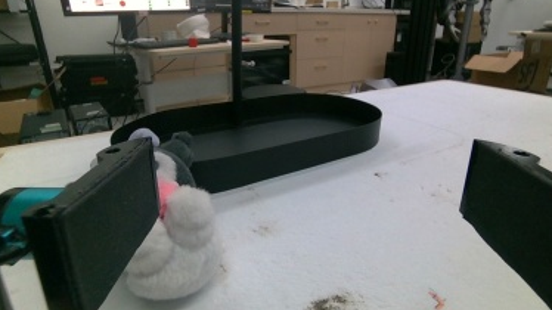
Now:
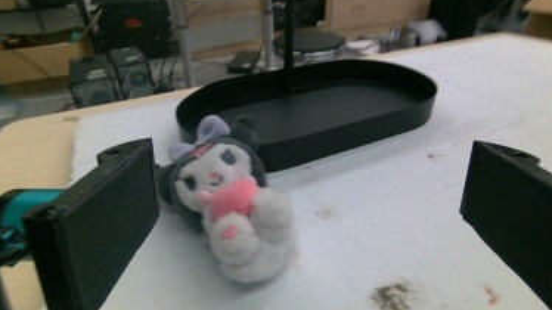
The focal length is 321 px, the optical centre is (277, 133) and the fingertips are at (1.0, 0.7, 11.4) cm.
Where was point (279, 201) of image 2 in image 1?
[197, 198]
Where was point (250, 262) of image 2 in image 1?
[159, 269]
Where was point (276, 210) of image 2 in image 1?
[192, 206]
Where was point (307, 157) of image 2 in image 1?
[249, 178]
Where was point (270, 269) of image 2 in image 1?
[185, 279]
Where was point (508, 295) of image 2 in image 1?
[454, 299]
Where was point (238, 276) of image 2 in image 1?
[145, 290]
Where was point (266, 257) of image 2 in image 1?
[180, 264]
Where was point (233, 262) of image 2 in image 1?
[138, 269]
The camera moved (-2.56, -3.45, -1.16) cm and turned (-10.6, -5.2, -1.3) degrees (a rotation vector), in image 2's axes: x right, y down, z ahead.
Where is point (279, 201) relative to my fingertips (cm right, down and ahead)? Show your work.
Match in image 1: (197, 198)
Lens distortion: small
Corrected for the turn = (197, 198) rotated by (10.6, 5.2, 1.3) degrees = (228, 136)
Shift in y = 136 − 201 = -65 px
Pixels from centre = 136 − 133 = 3 px
Depth = (focal length × move down − pixels from centre × move ahead) / shift = (321 × (-3.45) − 3 × (-1.16)) / (-65) = (-1107.45 − (-3.48)) / (-65) = -1103.97 / (-65) = 17.0 cm
Right of the camera = (x − centre x) × depth / focal length = (279 − 277) × 17.0 / 321 = 0.1 cm
Down from the camera = (y − centre y) × depth / focal length = (201 − 133) × 17.0 / 321 = 3.6 cm
Offset = (right, down, depth) − fingertips = (0.1, 3.6, 17.0) − (1.0, 0.7, 11.4) = (-0.9, 2.9, 5.6) cm
Between the fingers? no
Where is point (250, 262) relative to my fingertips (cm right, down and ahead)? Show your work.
Match in image 1: (159, 269)
Lens distortion: small
Corrected for the turn = (159, 269) rotated by (10.6, 5.2, 1.3) degrees = (195, 199)
Shift in y = 199 − 262 = -63 px
Pixels from centre = 199 − 133 = 66 px
Depth = (focal length × move down − pixels from centre × move ahead) / shift = (321 × (-3.45) − 66 × (-1.16)) / (-63) = (-1107.45 − (-76.56)) / (-63) = -1030.89 / (-63) = 16.4 cm
Right of the camera = (x − centre x) × depth / focal length = (250 − 277) × 16.4 / 321 = -1.4 cm
Down from the camera = (y − centre y) × depth / focal length = (262 − 133) × 16.4 / 321 = 6.6 cm
Offset = (right, down, depth) − fingertips = (-1.4, 6.6, 16.4) − (1.0, 0.7, 11.4) = (-2.4, 5.9, 5.0) cm
Between the fingers? no
